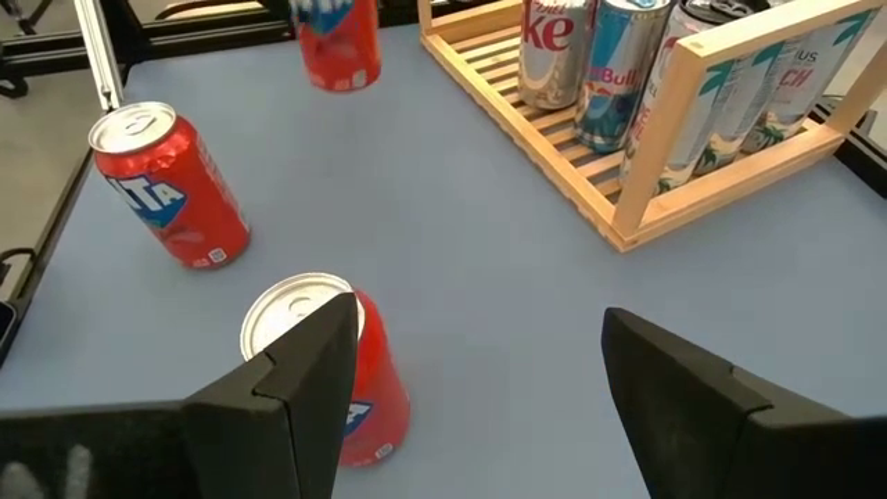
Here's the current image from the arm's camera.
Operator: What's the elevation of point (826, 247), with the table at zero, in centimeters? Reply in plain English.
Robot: It's 0.0 cm up.
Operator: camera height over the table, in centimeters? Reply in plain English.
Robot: It's 29.0 cm up.
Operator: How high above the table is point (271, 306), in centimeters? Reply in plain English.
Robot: Its height is 11.8 cm.
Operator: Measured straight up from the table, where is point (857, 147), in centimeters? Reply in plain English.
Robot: Its height is 1.8 cm.
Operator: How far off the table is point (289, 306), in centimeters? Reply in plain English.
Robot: Its height is 11.9 cm.
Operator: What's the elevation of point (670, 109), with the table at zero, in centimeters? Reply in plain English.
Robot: Its height is 13.0 cm.
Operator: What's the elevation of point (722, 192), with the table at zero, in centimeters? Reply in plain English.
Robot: Its height is 2.2 cm.
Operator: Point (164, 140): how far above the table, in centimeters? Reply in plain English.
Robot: Its height is 11.7 cm.
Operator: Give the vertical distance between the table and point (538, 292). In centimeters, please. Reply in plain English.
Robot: Its height is 0.0 cm.
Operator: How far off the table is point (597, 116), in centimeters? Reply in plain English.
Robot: Its height is 4.2 cm.
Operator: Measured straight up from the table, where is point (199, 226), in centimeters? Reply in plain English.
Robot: It's 5.0 cm up.
